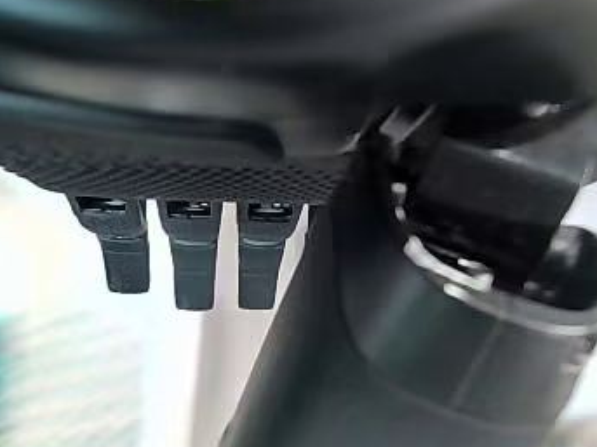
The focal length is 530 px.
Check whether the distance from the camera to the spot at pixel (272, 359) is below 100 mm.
yep
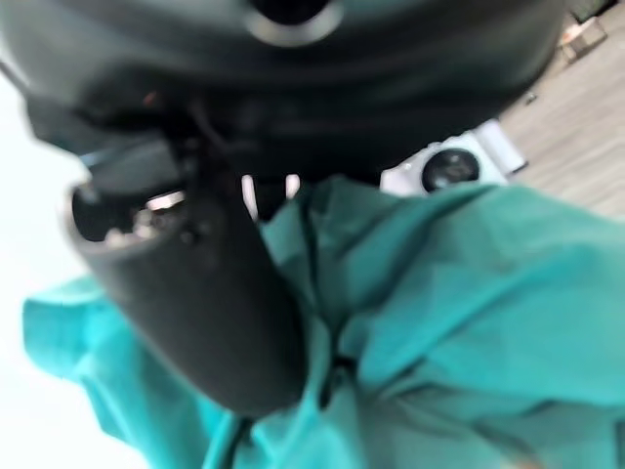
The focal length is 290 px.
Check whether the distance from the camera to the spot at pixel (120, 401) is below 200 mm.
yep
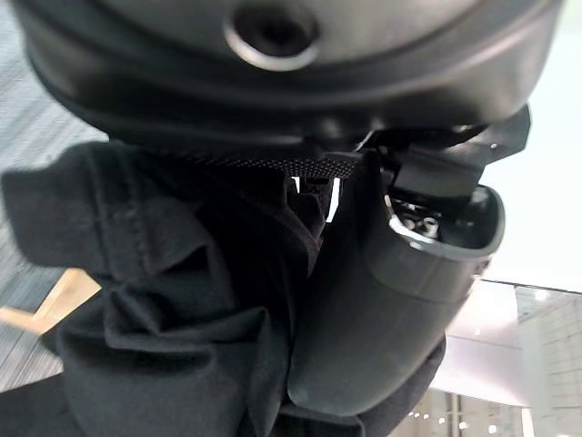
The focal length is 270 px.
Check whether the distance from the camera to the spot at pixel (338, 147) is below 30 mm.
nope
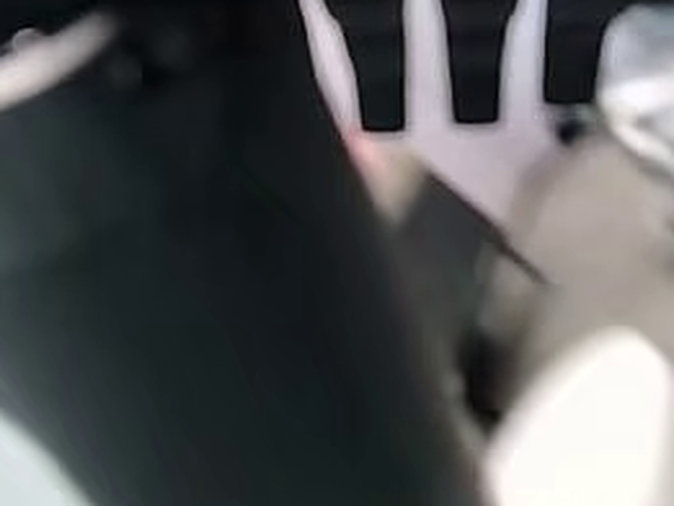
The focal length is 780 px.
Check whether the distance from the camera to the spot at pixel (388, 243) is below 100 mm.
yep
